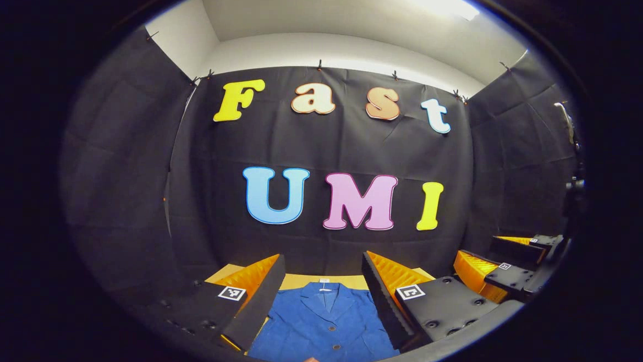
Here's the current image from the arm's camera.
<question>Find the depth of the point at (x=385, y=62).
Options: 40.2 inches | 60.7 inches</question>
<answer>40.2 inches</answer>
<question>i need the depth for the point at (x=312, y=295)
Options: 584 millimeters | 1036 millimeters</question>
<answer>584 millimeters</answer>
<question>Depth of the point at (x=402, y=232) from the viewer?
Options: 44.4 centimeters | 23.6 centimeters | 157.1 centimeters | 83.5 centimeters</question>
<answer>83.5 centimeters</answer>
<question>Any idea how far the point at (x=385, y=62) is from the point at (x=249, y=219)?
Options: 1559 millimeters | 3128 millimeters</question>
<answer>1559 millimeters</answer>
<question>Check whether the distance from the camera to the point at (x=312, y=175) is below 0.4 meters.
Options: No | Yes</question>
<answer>No</answer>
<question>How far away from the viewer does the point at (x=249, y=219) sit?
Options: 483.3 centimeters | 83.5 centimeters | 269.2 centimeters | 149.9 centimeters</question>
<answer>83.5 centimeters</answer>
